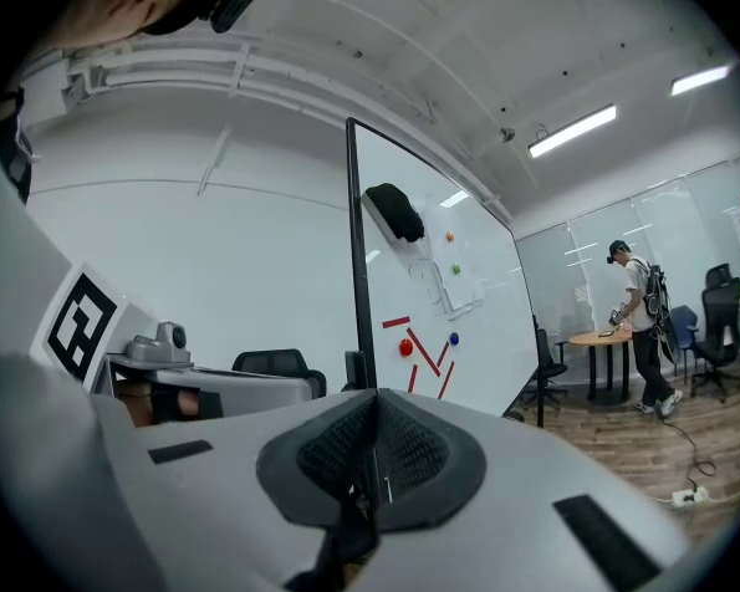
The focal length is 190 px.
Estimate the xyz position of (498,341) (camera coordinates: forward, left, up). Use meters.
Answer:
(0.550, -0.434, -0.155)

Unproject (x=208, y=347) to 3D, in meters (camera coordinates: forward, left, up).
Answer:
(0.767, 0.818, -0.259)

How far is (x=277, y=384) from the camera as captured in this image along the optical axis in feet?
0.358

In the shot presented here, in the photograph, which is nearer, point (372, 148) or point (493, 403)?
point (372, 148)

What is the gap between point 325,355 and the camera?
3.605 ft

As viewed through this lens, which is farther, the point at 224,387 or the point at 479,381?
the point at 479,381

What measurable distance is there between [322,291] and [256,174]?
1006 mm

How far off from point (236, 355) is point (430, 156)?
2.345m

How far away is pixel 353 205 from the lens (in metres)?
0.328

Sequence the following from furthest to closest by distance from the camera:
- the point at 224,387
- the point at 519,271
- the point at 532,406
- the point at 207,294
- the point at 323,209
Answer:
1. the point at 532,406
2. the point at 323,209
3. the point at 519,271
4. the point at 207,294
5. the point at 224,387

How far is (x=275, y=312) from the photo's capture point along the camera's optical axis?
1005 millimetres

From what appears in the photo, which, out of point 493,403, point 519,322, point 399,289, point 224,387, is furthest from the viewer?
point 519,322

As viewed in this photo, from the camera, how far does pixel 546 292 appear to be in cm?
224.3

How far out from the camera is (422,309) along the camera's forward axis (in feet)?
1.204

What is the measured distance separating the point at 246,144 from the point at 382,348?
71.81 inches

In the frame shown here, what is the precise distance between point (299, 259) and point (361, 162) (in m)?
0.908

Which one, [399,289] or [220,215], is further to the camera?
[220,215]

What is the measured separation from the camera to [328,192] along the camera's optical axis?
1424 millimetres

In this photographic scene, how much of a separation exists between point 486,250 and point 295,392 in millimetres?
792

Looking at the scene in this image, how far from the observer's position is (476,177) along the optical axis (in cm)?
237.3

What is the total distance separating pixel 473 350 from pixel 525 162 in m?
3.569

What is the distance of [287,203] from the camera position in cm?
120.5

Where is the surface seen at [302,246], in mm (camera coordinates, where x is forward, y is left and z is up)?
(1196, 449, 327)
